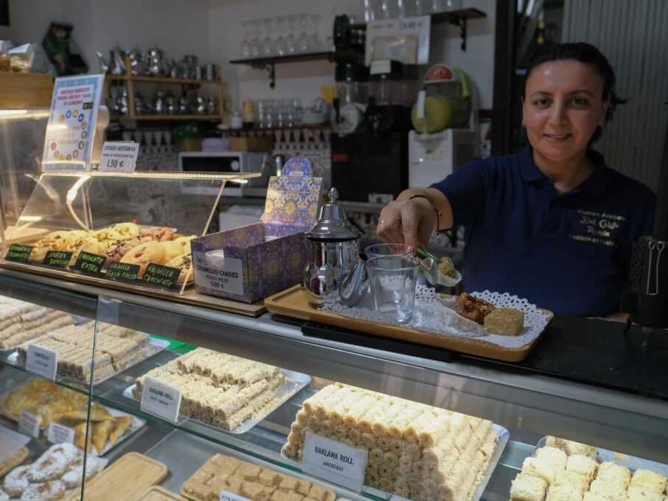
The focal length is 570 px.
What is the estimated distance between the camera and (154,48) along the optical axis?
5.36m

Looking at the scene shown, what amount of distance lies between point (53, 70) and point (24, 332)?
3938 mm

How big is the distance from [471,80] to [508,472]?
155 inches

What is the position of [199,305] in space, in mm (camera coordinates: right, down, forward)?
(-323, 132, 1363)

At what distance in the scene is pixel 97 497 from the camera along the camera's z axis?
1853 mm

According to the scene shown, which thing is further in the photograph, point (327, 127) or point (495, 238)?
point (327, 127)

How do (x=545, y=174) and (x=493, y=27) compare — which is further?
(x=493, y=27)

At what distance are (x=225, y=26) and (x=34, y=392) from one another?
480 centimetres

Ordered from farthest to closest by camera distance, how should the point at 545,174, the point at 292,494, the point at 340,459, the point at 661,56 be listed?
the point at 661,56 > the point at 545,174 > the point at 292,494 > the point at 340,459

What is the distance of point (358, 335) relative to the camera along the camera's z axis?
1.12 m

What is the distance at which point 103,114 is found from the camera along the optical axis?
2038 mm

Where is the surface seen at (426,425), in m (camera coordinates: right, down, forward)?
(0.20, 0.39, 1.27)

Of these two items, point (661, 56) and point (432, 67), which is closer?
point (661, 56)

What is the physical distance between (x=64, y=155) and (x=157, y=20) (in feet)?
13.8

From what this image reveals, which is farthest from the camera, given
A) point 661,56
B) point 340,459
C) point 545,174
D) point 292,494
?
point 661,56

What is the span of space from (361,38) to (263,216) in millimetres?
3765

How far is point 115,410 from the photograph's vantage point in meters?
2.16

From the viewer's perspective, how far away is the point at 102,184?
2046 mm

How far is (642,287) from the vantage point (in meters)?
1.00

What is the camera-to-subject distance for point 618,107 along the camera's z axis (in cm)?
320

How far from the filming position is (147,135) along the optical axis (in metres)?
5.90

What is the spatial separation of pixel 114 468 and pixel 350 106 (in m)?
3.21

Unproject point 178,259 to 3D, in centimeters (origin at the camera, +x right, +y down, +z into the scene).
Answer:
(-43, 2, 157)
